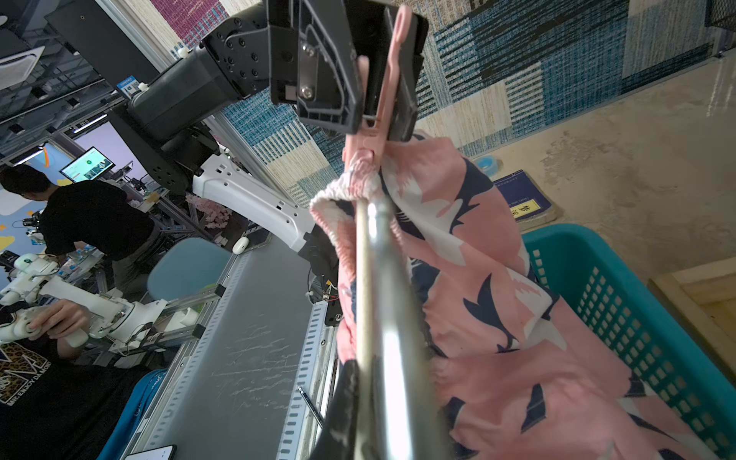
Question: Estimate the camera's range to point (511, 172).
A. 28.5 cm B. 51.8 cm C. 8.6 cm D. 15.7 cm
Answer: B.

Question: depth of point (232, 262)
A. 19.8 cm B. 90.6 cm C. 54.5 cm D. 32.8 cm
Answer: B.

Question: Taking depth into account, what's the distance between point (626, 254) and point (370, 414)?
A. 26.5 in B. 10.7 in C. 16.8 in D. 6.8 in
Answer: C.

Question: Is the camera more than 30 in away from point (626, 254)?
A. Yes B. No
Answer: B.

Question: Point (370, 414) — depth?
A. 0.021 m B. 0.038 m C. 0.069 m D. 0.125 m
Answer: C.

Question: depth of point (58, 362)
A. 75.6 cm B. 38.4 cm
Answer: A.

